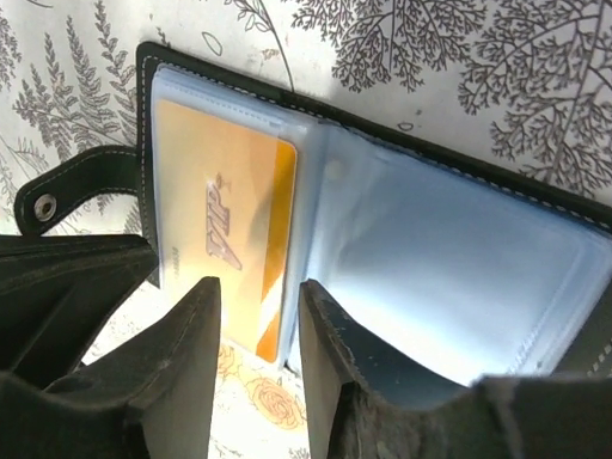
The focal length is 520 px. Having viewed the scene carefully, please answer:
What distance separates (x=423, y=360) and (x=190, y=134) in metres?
0.096

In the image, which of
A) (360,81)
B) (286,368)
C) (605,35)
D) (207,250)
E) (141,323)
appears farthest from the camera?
(141,323)

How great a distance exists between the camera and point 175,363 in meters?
0.083

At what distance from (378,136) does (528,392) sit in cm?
10.8

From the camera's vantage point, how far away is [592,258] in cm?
11.4

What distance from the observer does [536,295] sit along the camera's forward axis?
4.87 inches

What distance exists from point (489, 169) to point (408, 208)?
0.021 meters

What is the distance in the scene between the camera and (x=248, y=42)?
14.5cm

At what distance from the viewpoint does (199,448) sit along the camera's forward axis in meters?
0.104

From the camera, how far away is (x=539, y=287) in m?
0.123

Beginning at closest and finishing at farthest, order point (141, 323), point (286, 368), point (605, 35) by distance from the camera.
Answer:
1. point (605, 35)
2. point (286, 368)
3. point (141, 323)

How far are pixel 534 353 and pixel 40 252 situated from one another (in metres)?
0.149

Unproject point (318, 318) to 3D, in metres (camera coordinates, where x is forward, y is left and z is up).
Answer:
(0.111, -0.002, -0.019)

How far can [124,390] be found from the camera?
0.070 m

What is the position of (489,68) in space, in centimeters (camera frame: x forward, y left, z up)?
(11.6, -4.0, 3.5)

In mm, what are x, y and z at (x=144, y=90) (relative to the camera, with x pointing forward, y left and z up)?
(169, 55, 47)

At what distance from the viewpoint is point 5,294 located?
0.493 feet

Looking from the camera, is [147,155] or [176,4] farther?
[147,155]

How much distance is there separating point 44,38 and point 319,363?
6.77 inches

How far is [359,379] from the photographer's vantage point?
7.8 centimetres

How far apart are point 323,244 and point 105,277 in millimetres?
83

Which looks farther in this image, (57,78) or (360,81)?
(57,78)

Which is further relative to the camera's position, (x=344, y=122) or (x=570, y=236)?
(x=344, y=122)
